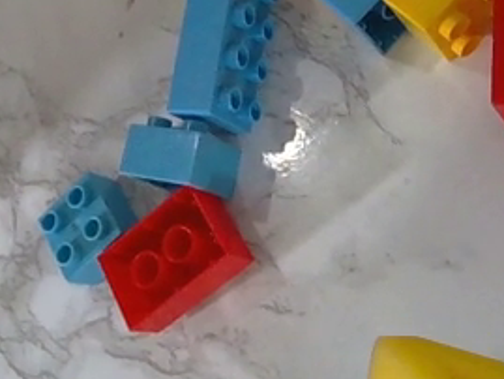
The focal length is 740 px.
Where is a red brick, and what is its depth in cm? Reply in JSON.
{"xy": [176, 259], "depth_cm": 26.1}
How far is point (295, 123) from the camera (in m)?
0.274
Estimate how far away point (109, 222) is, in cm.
28.4
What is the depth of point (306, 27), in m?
0.283
